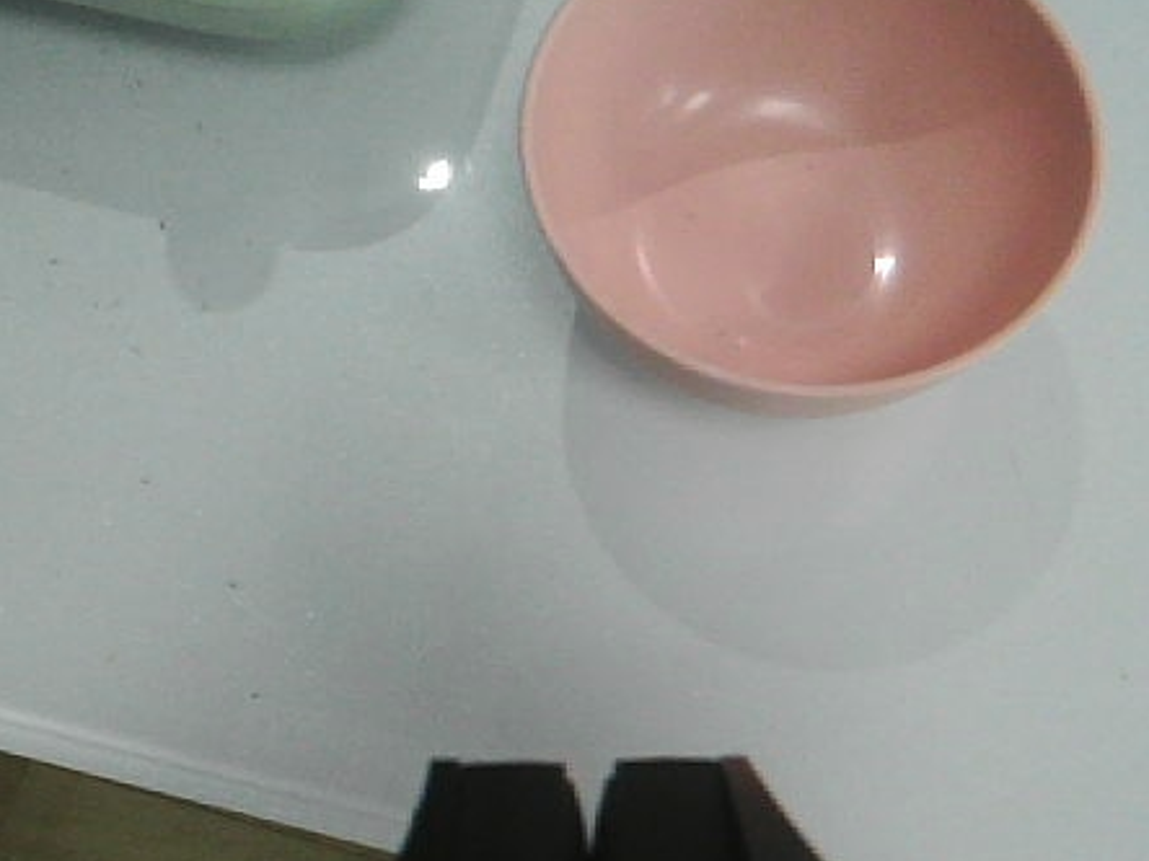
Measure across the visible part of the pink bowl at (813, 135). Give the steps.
True size ~ 13.1 cm
Edges: (526, 162), (1098, 162)
Size in pixels = 1098 - 526 = 572 px
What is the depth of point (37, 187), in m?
0.360
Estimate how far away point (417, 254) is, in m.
0.356
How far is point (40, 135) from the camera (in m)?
0.365
